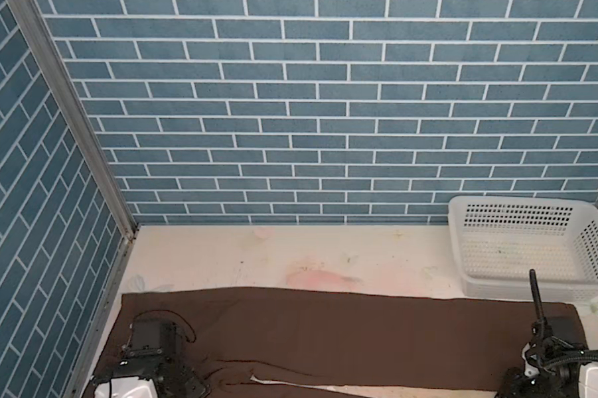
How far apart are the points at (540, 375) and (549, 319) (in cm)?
9.5
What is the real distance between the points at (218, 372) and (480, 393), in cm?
50.1
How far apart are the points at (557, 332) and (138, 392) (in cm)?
59.8
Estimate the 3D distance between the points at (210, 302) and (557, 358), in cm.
71.4
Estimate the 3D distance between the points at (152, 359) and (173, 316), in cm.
14.0
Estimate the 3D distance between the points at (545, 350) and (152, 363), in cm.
56.7
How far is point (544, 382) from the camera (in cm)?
76.2
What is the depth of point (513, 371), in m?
0.84
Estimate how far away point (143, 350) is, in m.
0.68
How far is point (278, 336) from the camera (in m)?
1.03
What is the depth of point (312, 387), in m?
0.95
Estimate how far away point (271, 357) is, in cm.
101.1
